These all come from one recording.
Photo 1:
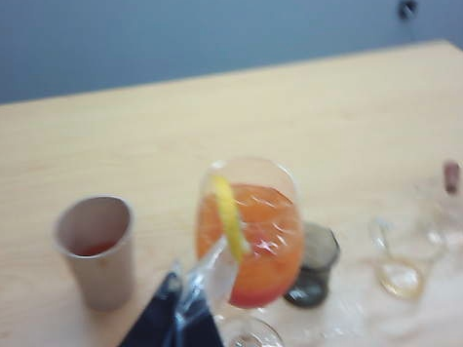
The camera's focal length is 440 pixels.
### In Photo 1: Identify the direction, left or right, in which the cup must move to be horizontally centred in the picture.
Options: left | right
right

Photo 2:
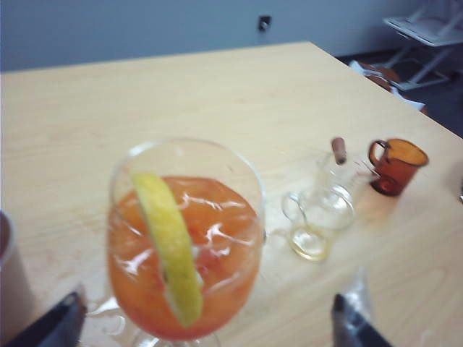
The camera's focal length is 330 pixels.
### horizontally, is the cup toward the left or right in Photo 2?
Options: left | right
right

